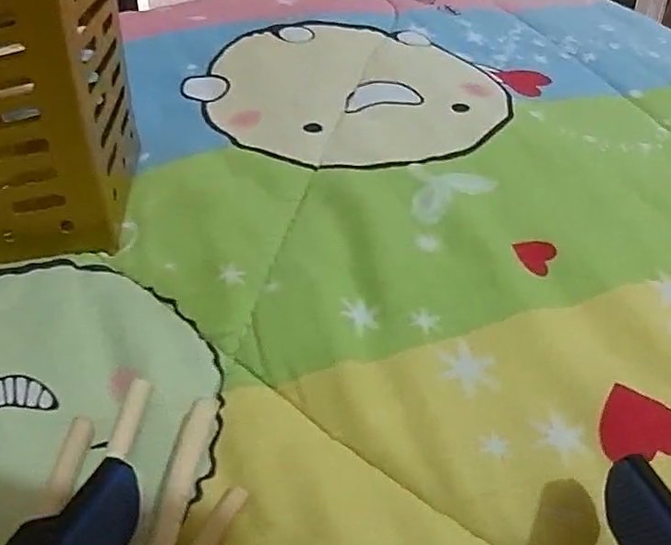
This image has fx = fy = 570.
[INFO] farthest of the point at x=190, y=495 and the point at x=493, y=256: the point at x=493, y=256
[INFO] range delta the point at x=228, y=112 minus the point at x=602, y=507: 13 cm
[INFO] which farther the point at x=656, y=401 or the point at x=564, y=312: the point at x=564, y=312
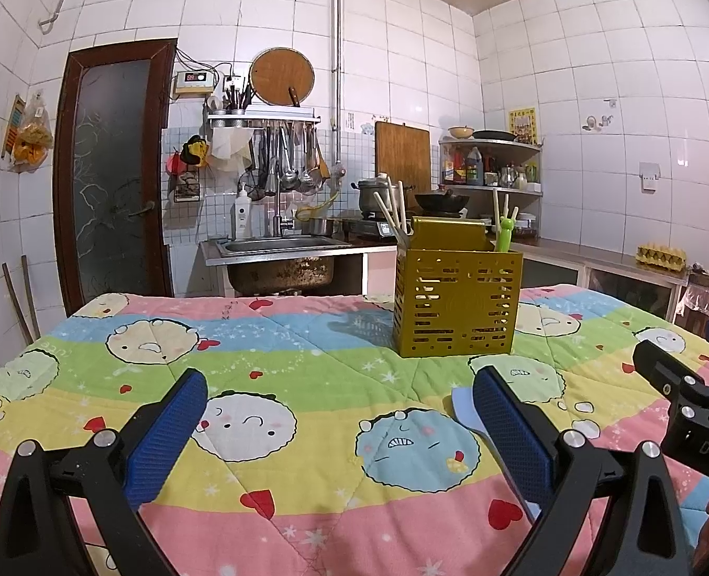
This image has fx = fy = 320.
[INFO] farthest of the point at x=159, y=207 and the point at x=479, y=239: the point at x=159, y=207
[INFO] range delta the point at x=594, y=165 minus the point at x=103, y=173: 35 cm
[INFO] which farther the point at x=520, y=241 or the point at x=262, y=102: the point at x=520, y=241
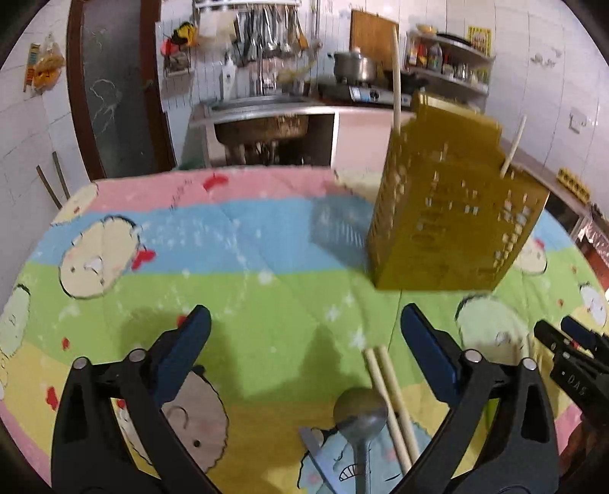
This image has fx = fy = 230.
[INFO] farthest of the point at x=304, y=75 and the point at x=293, y=299: the point at x=304, y=75
[INFO] range delta the point at x=194, y=227 minus the point at x=201, y=403: 13 cm
[INFO] which farther the point at x=157, y=356 or the point at x=433, y=211: the point at x=433, y=211
